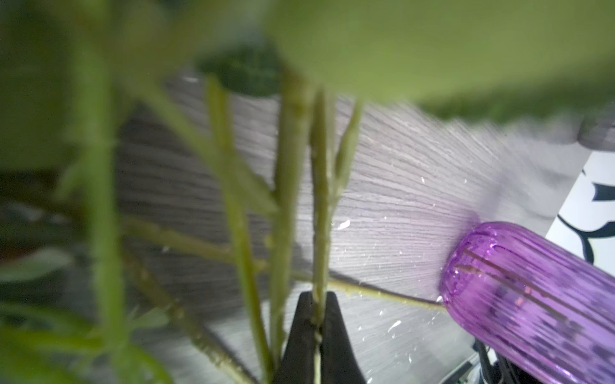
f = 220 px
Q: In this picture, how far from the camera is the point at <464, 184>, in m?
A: about 0.167 m
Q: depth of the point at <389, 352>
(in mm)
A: about 200 mm
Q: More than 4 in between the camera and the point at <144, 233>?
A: no
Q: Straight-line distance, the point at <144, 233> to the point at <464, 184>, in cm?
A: about 19.6 cm
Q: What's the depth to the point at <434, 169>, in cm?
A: about 13.5 cm
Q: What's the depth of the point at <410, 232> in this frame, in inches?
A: about 5.7 in
